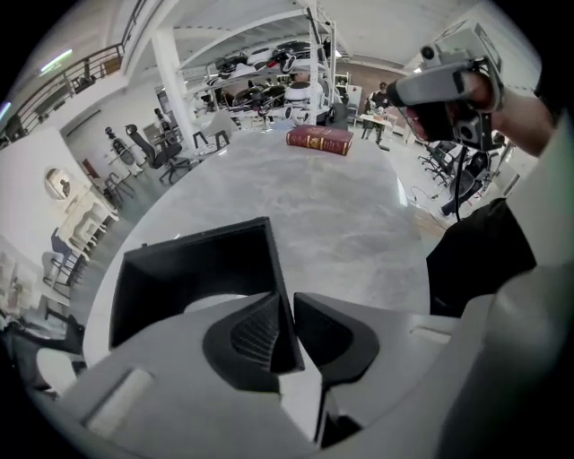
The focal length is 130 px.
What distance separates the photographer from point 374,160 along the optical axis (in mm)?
403

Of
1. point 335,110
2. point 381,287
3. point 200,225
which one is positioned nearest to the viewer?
point 381,287

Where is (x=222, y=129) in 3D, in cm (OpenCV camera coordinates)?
(-69.0, -106.8, 121.9)

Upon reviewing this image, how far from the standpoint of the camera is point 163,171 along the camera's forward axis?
2.095 meters

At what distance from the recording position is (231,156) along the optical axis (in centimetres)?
45.7

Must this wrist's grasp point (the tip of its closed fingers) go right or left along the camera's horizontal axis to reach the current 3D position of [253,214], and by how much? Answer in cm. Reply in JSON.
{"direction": "left", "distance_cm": 7.4}

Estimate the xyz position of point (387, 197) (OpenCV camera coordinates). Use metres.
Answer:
(0.250, -0.072, 0.284)

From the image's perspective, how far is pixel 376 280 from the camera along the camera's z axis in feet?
0.578

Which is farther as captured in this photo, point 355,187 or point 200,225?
point 355,187

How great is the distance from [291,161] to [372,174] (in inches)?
9.81

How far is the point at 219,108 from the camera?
1.825 m

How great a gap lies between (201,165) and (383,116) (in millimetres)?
4175

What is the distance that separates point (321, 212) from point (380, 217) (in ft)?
0.417

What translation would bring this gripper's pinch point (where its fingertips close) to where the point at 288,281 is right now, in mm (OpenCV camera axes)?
(-4, 26, 79)

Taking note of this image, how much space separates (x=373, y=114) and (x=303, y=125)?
346.1 centimetres

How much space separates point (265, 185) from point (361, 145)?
469 mm

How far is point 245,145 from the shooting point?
51.1cm

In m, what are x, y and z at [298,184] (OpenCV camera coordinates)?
(0.030, -0.105, 0.324)

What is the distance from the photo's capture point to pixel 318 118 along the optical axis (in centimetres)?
105.5

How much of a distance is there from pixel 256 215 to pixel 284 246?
92 millimetres

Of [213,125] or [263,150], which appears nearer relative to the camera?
[263,150]

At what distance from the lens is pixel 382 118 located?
7.546 ft

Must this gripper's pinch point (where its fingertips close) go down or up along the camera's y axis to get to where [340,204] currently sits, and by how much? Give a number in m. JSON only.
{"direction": "up", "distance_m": 0.100}

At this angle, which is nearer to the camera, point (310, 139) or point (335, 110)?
point (310, 139)

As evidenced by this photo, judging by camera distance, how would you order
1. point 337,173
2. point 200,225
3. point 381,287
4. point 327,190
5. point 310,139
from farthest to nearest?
point 310,139, point 337,173, point 327,190, point 200,225, point 381,287

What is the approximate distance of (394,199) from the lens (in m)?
0.279

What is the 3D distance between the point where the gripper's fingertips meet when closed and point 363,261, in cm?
14.5
